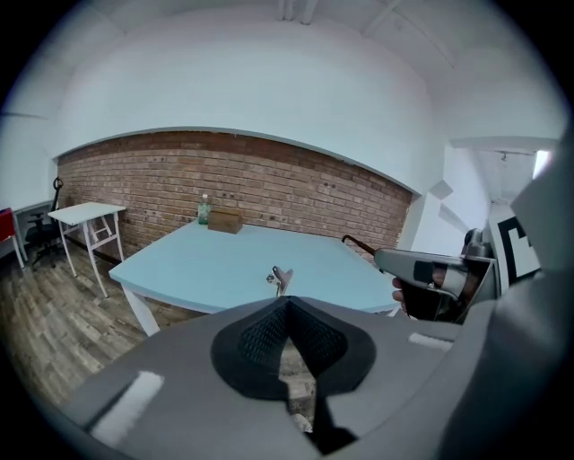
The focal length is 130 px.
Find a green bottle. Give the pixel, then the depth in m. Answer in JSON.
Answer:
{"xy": [204, 209], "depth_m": 0.802}

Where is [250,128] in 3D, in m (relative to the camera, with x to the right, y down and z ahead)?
(-0.236, -0.658, 0.740)

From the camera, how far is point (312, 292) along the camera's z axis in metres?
0.441

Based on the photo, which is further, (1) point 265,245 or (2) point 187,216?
(2) point 187,216

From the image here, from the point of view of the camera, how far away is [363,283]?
0.544 metres

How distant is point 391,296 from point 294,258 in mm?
484

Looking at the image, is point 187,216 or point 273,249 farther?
point 187,216

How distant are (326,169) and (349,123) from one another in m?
0.400

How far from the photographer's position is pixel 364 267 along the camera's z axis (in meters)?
0.705

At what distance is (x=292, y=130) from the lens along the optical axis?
781 mm

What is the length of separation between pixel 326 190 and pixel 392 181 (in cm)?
76.6

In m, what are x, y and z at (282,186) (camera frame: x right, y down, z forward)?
(-0.039, -0.330, 1.005)

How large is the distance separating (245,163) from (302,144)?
1.433 feet

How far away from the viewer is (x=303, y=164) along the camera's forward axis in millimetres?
981

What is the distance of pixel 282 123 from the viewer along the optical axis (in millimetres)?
758

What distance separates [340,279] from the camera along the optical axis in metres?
0.550

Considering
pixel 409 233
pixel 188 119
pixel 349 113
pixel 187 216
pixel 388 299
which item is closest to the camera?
pixel 388 299

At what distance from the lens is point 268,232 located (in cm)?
97.1
